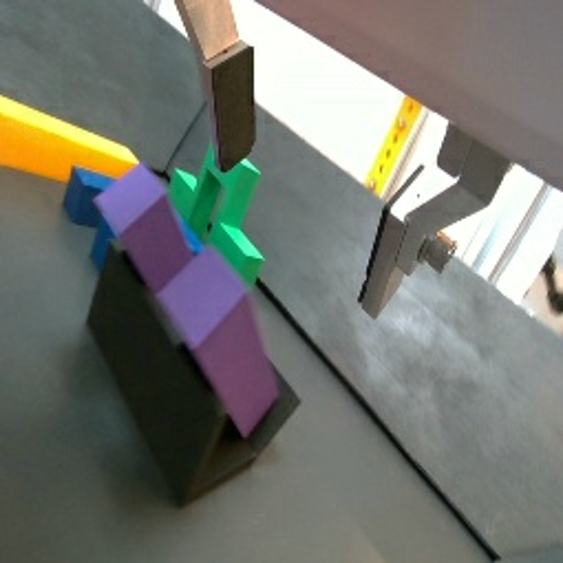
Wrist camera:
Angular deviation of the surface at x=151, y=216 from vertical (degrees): 1
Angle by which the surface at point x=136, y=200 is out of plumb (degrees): 40
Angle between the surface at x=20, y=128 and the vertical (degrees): 3
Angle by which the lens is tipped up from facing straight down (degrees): 73
